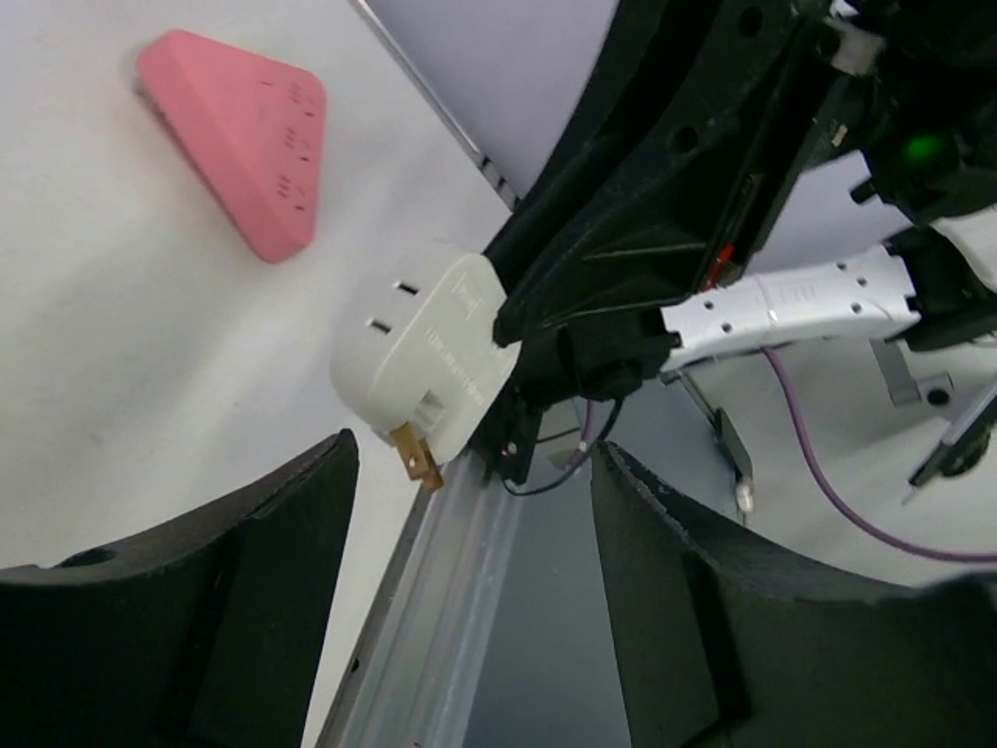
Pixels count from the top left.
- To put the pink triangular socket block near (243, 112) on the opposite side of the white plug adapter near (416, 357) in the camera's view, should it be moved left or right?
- Right
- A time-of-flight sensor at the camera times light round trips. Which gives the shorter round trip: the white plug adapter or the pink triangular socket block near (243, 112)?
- The white plug adapter
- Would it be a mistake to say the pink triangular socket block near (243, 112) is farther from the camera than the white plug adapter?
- No
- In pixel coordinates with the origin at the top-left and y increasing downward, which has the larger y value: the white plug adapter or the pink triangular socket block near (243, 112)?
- The white plug adapter
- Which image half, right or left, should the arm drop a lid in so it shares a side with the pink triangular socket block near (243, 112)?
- Left
